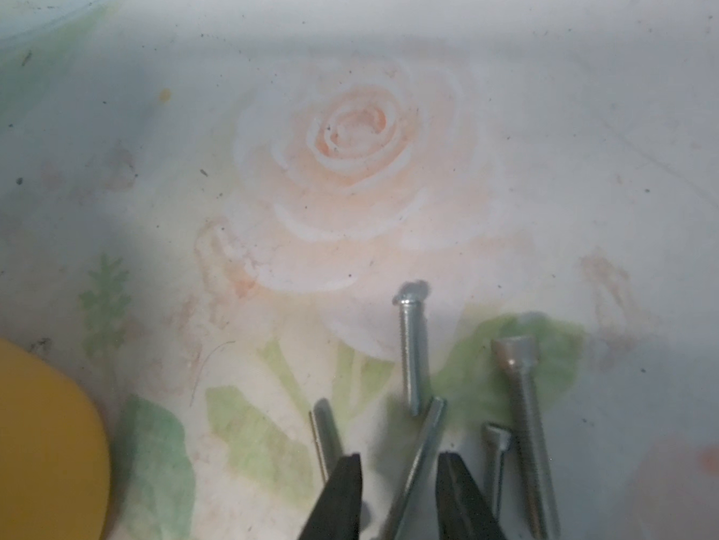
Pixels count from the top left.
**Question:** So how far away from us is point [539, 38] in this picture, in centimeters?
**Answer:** ~12.6cm

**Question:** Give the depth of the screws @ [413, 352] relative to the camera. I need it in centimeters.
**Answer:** ~11.2cm

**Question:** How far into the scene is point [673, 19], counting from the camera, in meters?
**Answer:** ~0.115m

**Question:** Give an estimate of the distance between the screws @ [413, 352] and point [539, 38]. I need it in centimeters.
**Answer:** ~11.4cm

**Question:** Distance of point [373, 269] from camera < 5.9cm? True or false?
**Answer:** false

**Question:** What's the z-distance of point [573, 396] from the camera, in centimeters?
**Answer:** ~9.9cm

